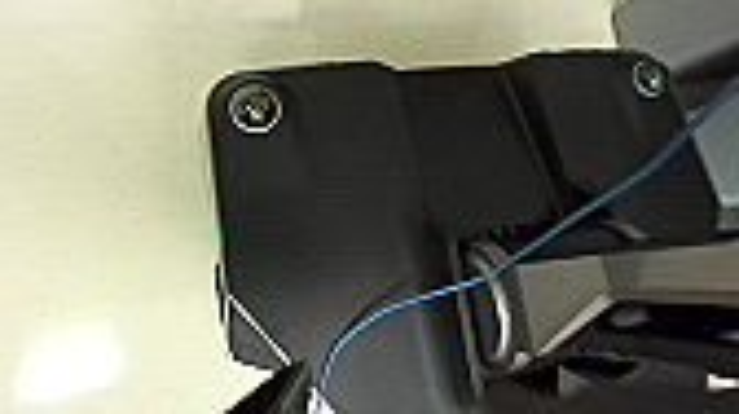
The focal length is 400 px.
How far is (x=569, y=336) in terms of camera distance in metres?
0.322

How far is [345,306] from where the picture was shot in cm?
40.5

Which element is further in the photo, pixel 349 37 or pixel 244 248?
pixel 349 37

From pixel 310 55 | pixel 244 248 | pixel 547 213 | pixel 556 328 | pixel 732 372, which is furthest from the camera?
pixel 310 55

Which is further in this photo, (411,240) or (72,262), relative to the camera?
(72,262)

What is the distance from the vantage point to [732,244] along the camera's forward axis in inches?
9.69

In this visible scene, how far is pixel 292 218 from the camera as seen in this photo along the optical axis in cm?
42.4

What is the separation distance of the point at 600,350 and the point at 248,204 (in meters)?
0.343

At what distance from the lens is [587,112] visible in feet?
1.742

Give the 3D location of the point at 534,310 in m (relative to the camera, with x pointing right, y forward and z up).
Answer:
(0.137, 0.330, -0.086)

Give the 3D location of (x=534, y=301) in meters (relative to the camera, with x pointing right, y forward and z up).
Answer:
(0.137, 0.331, -0.078)

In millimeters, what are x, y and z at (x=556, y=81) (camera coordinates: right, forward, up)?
(249, 533, 168)

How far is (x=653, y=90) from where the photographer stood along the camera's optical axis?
55.7 cm

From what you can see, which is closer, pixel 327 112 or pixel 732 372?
pixel 732 372

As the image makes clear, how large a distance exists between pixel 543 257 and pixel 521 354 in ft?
0.284

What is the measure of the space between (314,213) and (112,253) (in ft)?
1.413

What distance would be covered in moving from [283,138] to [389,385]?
0.917 ft

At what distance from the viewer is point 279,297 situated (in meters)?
0.404

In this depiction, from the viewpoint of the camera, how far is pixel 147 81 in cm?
69.9

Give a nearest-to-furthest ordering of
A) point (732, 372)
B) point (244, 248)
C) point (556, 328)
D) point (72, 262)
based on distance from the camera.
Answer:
point (732, 372) → point (556, 328) → point (244, 248) → point (72, 262)

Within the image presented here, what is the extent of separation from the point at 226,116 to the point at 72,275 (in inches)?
17.01

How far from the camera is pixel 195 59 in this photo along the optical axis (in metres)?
0.722

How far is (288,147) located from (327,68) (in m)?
0.110
